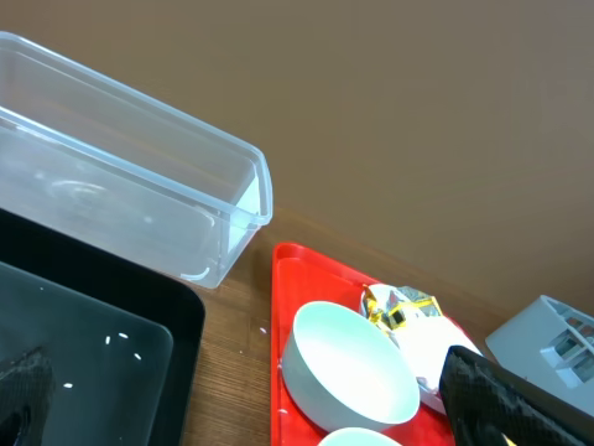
**Question:** Could you tell me how far to the left or right the black tray at (1, 335) is from the fingers (cm)? Format: JSON Count right as positive.
**Answer:** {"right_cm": -15.7}

**Question:** Robot self-check: advance 7 cm in gripper direction; still short of the black tray at (1, 335)? Format: JSON
**Answer:** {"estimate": true}

